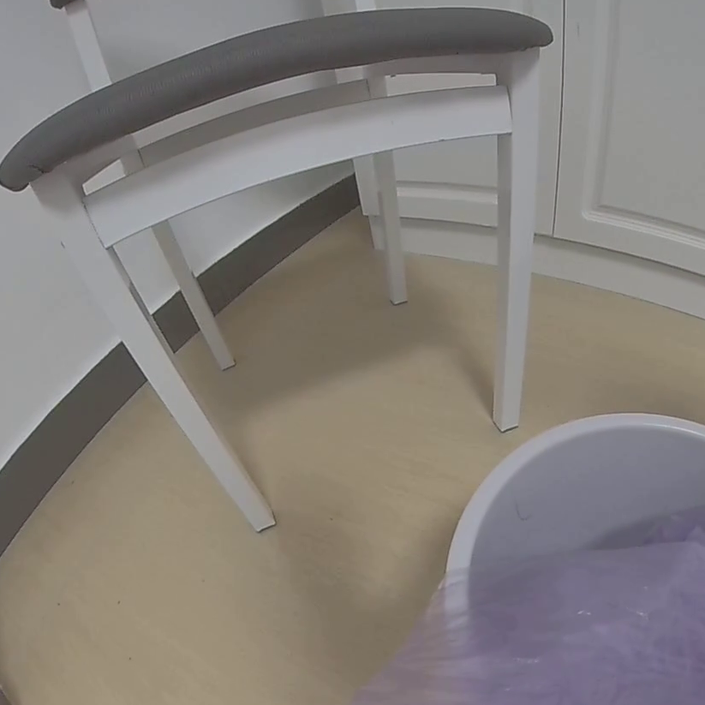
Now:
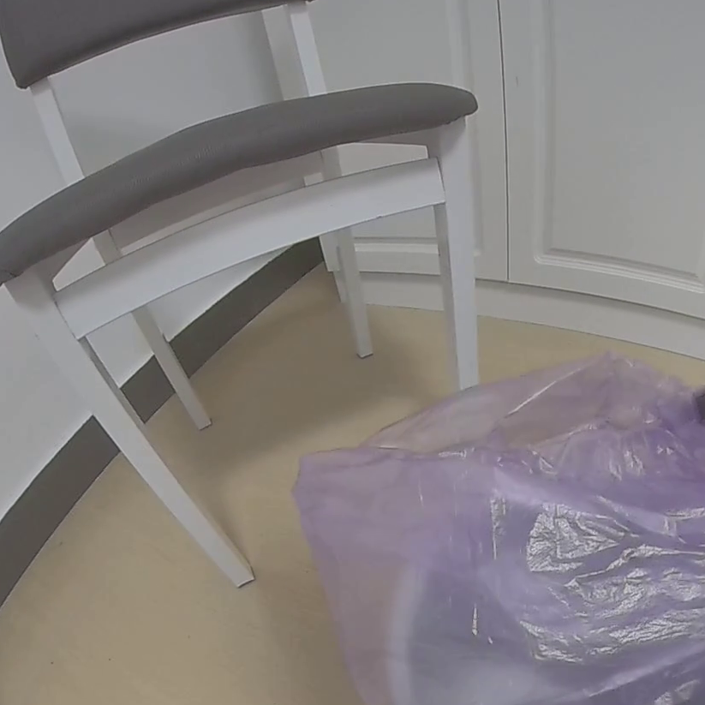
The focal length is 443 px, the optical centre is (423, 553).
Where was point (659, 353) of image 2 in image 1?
[704, 324]
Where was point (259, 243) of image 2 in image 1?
[306, 159]
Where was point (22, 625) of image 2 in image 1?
[30, 565]
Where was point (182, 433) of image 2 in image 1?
[207, 370]
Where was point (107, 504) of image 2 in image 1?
[124, 443]
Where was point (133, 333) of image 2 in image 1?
[160, 264]
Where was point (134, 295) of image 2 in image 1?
[170, 203]
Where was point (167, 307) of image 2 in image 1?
[196, 238]
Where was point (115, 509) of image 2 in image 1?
[132, 449]
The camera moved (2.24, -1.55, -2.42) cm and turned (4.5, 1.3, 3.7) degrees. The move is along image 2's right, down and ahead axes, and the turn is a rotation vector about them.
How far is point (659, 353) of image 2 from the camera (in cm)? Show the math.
In image 1: (704, 324)
Lens distortion: too large to triangulate
Estimated depth ≈ 71.5 cm
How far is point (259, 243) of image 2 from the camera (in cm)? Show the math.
In image 1: (306, 159)
Lens distortion: too large to triangulate
Estimated depth ≈ 28.2 cm
